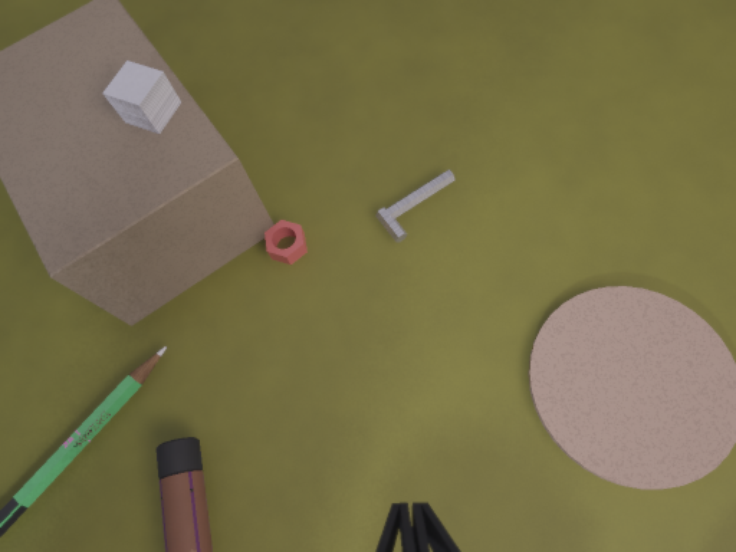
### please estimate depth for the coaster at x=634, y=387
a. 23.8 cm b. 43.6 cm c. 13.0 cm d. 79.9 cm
a

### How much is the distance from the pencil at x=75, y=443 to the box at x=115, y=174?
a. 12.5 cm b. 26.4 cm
a

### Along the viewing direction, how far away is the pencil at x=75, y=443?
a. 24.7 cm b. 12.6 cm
a

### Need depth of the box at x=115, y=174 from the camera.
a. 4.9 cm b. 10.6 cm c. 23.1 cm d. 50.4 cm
c

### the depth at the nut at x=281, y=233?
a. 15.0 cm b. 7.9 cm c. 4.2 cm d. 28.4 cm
d

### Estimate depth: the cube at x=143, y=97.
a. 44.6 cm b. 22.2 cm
b

